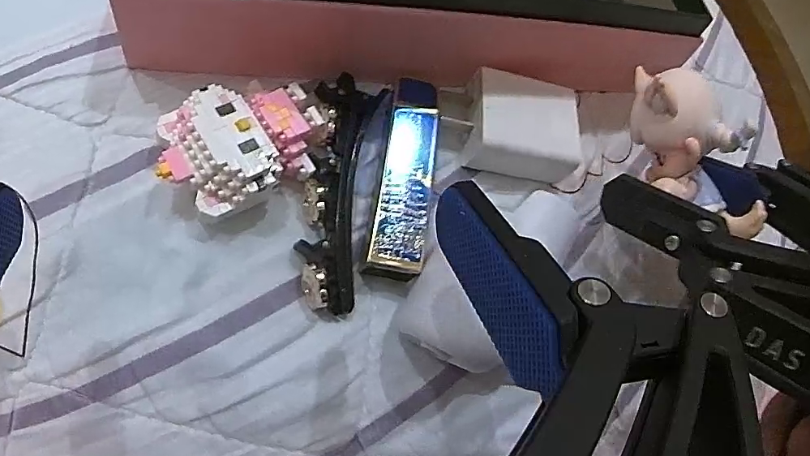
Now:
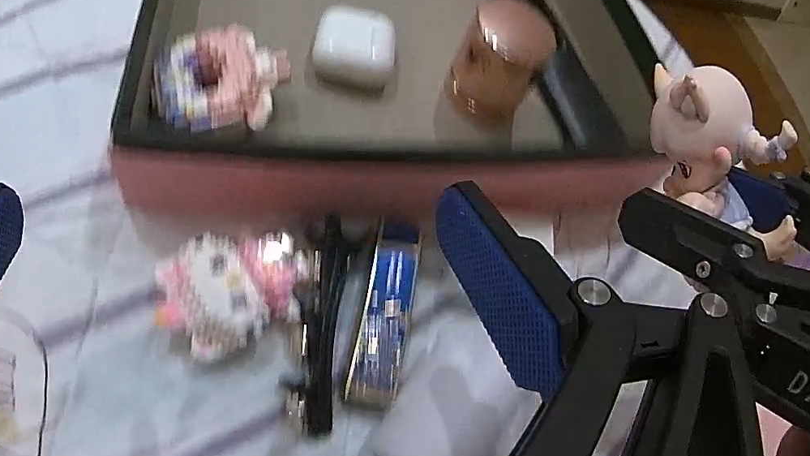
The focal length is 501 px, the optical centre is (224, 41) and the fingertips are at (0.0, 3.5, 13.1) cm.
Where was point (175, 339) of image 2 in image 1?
[179, 198]
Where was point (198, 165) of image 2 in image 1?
[202, 4]
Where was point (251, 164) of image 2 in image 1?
[258, 2]
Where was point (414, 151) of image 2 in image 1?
out of view
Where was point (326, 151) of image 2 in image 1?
out of view
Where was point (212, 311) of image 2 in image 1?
[219, 161]
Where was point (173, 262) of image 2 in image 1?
[177, 114]
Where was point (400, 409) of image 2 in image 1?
[428, 284]
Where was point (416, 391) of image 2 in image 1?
[444, 267]
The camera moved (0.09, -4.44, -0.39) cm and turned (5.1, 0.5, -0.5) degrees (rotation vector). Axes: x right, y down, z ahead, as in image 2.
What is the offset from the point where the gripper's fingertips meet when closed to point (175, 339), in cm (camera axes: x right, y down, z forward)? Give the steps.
Same point in image 1: (179, 198)
Lens distortion: too large to triangulate
Depth by eye ≈ 17.1 cm
Right of the camera ≈ -1.9 cm
Down from the camera ≈ 11.7 cm
Offset = (right, down, depth) − fingertips = (-1.9, 11.7, 17.1) − (0.0, 3.5, 13.1) = (-1.9, 8.2, 4.0) cm
Is that point where the fingertips would close? no
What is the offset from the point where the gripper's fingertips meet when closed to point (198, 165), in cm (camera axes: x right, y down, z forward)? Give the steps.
Same point in image 1: (202, 4)
Lens distortion: small
Corrected for the turn = (202, 4) rotated by (-5.1, -0.5, 0.5) degrees = (198, 48)
Parallax in y = 48 − 165 = -117 px
Pixels from centre = 48 − 41 = 7 px
Depth = (focal length × move down − pixels from centre × move ahead) / parallax = (501 × (-4.44) − 7 × (-0.39)) / (-117) = (-2224.44 − (-2.73)) / (-117) = -2221.71 / (-117) = 19.0 cm
Right of the camera = (x − centre x) × depth / focal length = (198 − 224) × 19.0 / 501 = -1.0 cm
Down from the camera = (y − centre y) × depth / focal length = (165 − 41) × 19.0 / 501 = 4.7 cm
Offset = (right, down, depth) − fingertips = (-1.0, 4.7, 19.0) − (0.0, 3.5, 13.1) = (-1.0, 1.2, 5.9) cm
Is that point where the fingertips would close? no
